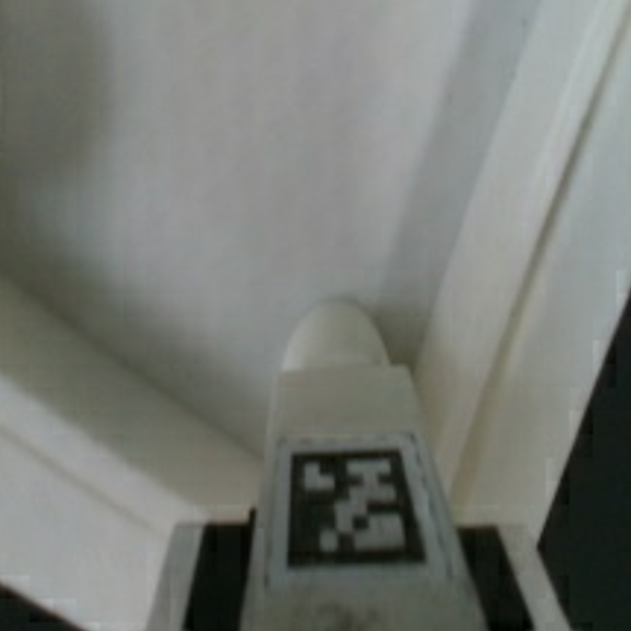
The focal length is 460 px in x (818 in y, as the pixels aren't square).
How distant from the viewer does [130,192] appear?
12.5 cm

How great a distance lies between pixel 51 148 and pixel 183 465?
0.191 ft

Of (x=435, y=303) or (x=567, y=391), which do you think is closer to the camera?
(x=567, y=391)

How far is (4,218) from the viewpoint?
124 mm

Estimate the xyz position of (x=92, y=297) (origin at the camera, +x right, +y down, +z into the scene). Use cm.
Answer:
(-6.2, -0.3, 12.9)

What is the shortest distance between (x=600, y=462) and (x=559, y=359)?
5.3 centimetres

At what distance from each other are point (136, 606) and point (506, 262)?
0.10 metres

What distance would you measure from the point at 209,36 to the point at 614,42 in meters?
0.09

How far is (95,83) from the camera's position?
0.393 feet

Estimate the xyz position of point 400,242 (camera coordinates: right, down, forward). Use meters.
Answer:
(0.024, -0.012, 0.129)

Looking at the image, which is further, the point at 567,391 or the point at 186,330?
the point at 186,330

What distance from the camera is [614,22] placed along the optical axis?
0.10 meters

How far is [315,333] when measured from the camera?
0.12m

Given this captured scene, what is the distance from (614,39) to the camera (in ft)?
0.32

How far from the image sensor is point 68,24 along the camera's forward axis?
117 mm

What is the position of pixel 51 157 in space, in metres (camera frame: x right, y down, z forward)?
(-0.069, -0.023, 0.122)

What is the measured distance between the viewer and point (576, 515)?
0.15 metres

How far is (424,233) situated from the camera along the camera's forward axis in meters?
0.13
